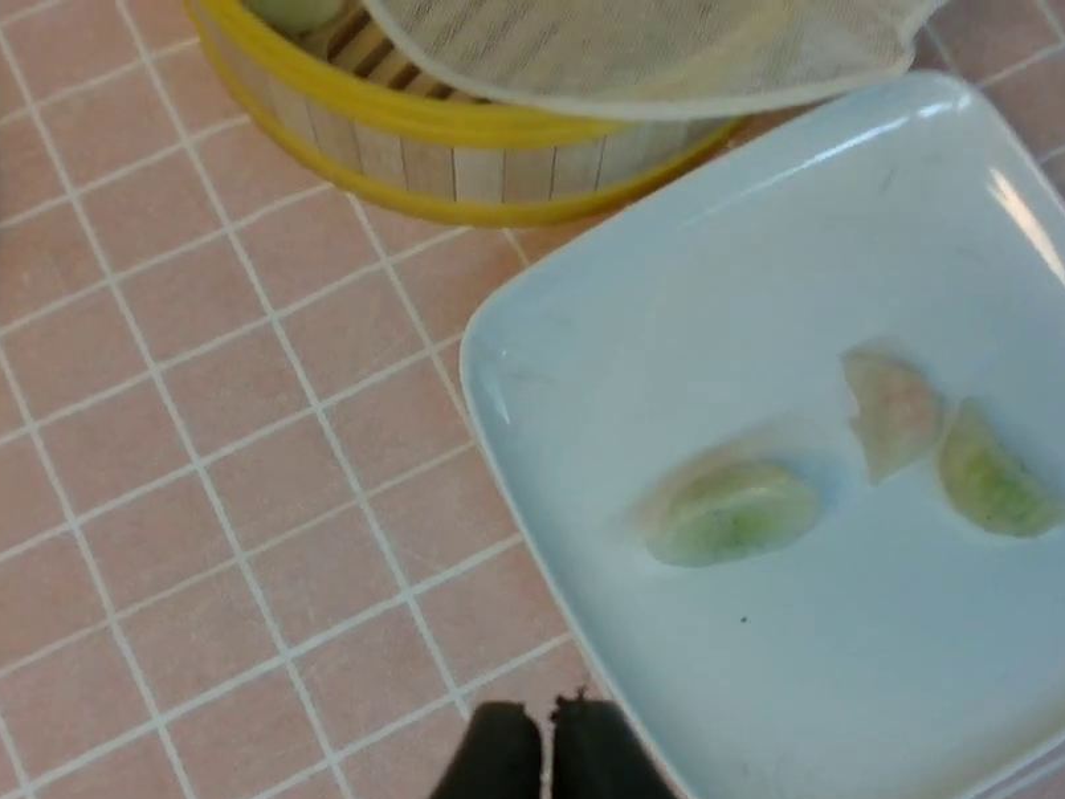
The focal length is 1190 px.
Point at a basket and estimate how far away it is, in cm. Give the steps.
Pixel: (461, 160)
Endpoints: (210, 61), (647, 191)
Apparent size = √((647 - 210)² + (191 - 61)²) = 456 px
Physical size ≈ 17.1 cm
Depth = focal length · physical size / apparent size = 1190 · 17.1 / 456 = 44.6 cm
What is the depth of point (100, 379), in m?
0.443
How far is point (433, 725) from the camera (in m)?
0.418
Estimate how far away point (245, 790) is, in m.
0.411
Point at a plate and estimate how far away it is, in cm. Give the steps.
Pixel: (844, 673)
Endpoints: (672, 186), (1041, 748)
Apparent size = √((1041 - 672)² + (748 - 186)²) = 672 px
Physical size ≈ 24.1 cm
Depth = focal length · physical size / apparent size = 1190 · 24.1 / 672 = 42.7 cm
